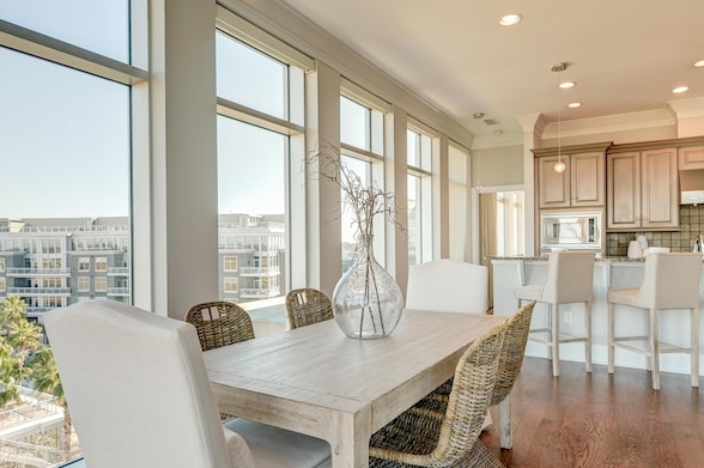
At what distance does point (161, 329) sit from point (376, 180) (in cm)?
434

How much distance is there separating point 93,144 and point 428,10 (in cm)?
253

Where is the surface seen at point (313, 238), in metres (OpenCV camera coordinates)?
(-0.32, 0.04, 3.92)

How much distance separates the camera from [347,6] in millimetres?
3529

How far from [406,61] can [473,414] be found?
3.91 metres

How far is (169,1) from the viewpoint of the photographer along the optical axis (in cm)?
268

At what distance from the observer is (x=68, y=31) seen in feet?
7.71

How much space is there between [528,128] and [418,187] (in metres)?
1.80

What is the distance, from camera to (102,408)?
3.84 ft

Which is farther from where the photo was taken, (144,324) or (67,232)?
(67,232)

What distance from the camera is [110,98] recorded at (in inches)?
102

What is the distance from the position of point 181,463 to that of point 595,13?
4.06m

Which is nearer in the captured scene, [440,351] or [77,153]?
[440,351]

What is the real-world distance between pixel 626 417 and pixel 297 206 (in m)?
2.76

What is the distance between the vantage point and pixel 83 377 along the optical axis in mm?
1179

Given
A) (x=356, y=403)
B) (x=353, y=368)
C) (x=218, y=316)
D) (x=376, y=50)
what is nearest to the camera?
(x=356, y=403)

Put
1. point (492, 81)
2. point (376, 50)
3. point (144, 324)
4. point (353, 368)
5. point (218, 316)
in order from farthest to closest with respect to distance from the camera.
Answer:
point (492, 81) > point (376, 50) > point (218, 316) > point (353, 368) > point (144, 324)

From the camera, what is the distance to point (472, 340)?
1961 millimetres

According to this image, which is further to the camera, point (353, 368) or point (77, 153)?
point (77, 153)

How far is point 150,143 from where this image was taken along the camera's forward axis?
2670 mm

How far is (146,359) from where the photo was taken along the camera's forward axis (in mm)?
1022

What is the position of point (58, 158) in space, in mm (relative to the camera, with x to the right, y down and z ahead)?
(-1461, -375, 2340)

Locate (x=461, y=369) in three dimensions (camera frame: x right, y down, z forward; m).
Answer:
(0.32, 0.39, 1.35)
